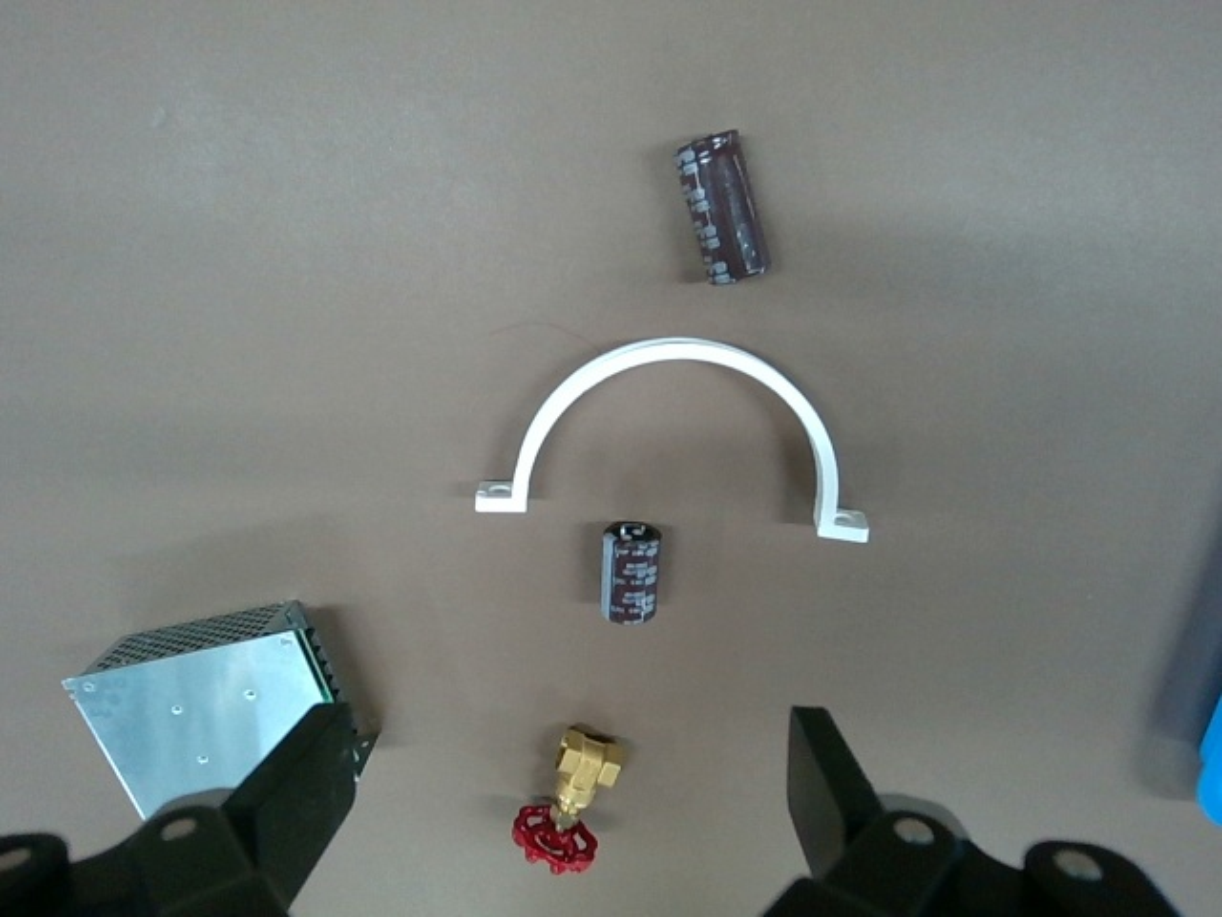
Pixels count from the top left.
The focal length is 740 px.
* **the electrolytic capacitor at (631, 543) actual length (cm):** 5.2
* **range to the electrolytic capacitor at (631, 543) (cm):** 37.2
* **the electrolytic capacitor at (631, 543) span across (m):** 0.028
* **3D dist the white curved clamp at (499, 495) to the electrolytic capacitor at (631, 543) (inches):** 2.7
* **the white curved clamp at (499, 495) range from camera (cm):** 36.7
